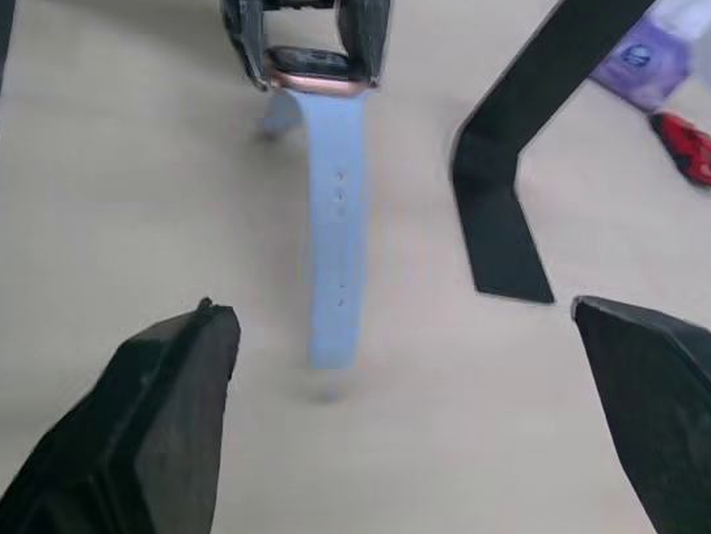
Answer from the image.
(1) How far off is the point at (x=702, y=148) from the point at (x=703, y=181), in cm? Leave out the unit.
Solution: 3.2
(2) How far off is the point at (x=359, y=131) from the point at (x=170, y=363), in cm? Leave out the unit.
Solution: 12.1
(3) How far off is the point at (x=530, y=70) from the point at (x=458, y=162), in cm? Leave out the unit.
Solution: 7.1
(4) Guess how far the point at (x=359, y=131) is from the lens. Answer in cm. Leave out the unit.
Solution: 17.2
(5) The point at (x=635, y=105) is how far from the camera, in cm? Leave out the unit.
Solution: 54.9
(6) What's the camera's distance to the point at (x=702, y=148), in cm? Leave out the unit.
Solution: 49.3
(7) If I'm looking through this camera, how far away is the point at (x=530, y=70), in cm? Leave out the unit.
Solution: 29.7
